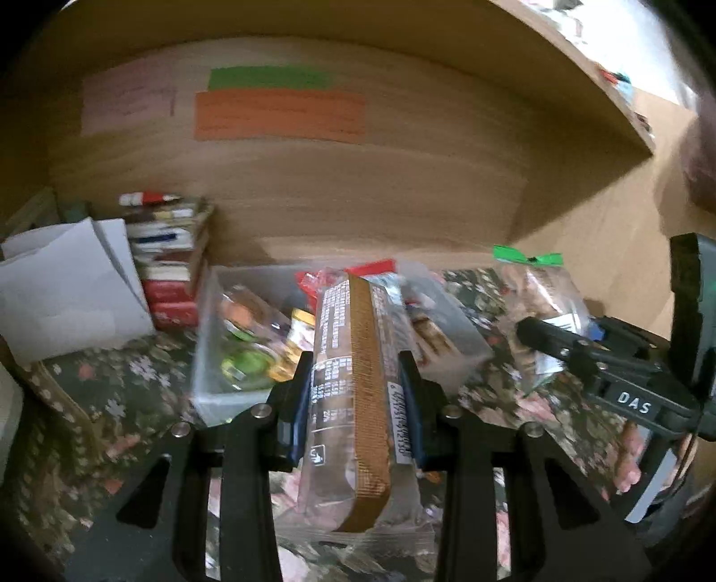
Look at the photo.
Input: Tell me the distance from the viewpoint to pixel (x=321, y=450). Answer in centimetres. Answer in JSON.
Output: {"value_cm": 7.4}
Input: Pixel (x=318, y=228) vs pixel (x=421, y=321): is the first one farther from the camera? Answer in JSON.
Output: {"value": true}
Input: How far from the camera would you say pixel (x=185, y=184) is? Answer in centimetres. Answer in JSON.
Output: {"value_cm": 27.5}
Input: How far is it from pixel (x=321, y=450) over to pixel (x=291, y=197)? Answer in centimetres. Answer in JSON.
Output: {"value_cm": 31.5}
